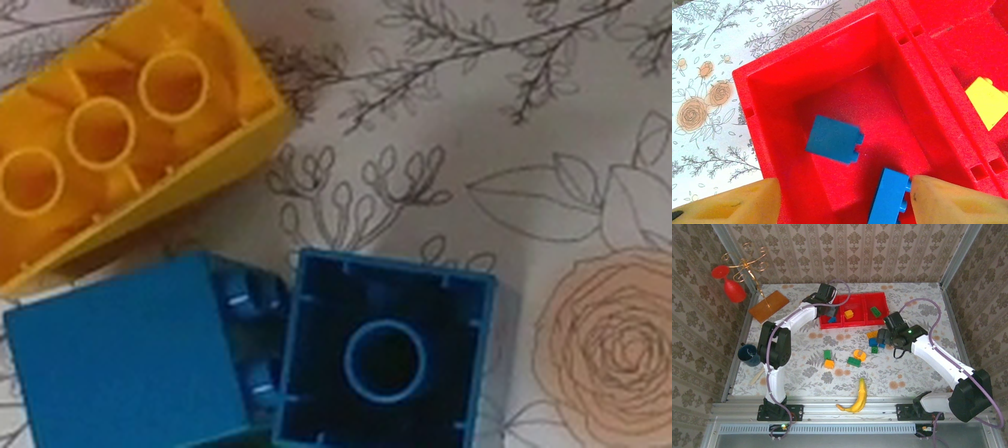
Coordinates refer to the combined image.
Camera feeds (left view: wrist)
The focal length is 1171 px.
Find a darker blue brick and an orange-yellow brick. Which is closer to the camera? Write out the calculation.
Darker blue brick: pixel (392, 357), depth ~ 18.9 cm
Orange-yellow brick: pixel (108, 124), depth ~ 21.5 cm
Depths: 18.9 < 21.5
Answer: darker blue brick
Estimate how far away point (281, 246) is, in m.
0.23
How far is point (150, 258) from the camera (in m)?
0.23
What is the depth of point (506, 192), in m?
0.22
